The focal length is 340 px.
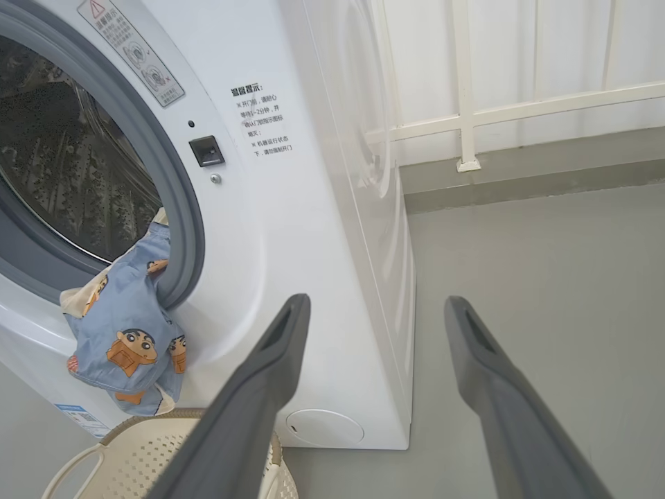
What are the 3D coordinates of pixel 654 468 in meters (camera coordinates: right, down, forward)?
(0.364, 0.250, 0.334)

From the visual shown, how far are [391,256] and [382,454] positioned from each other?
0.890 ft

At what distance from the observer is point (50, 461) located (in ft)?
1.992

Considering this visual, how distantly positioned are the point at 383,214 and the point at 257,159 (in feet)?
0.666

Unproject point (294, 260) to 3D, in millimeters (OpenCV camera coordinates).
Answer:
(-30, 9, 277)

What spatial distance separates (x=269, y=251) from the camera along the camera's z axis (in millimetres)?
280

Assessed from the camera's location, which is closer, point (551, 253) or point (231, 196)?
point (231, 196)

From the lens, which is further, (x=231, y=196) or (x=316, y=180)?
(x=231, y=196)

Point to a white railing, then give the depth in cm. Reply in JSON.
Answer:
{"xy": [546, 103], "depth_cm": 77.2}

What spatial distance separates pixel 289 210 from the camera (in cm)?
25.2

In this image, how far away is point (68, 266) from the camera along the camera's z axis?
0.428 m

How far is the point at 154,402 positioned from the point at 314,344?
0.705 feet

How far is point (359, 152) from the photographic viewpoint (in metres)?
0.317

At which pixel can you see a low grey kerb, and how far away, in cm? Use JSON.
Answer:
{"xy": [581, 158], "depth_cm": 79.9}

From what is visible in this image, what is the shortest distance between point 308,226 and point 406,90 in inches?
28.40

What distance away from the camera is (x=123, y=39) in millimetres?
230

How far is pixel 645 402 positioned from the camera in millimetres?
392

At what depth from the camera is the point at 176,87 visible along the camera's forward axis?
0.783 feet

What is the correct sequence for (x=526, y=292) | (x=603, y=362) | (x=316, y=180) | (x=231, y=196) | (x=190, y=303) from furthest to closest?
(x=526, y=292) > (x=603, y=362) > (x=190, y=303) > (x=231, y=196) > (x=316, y=180)
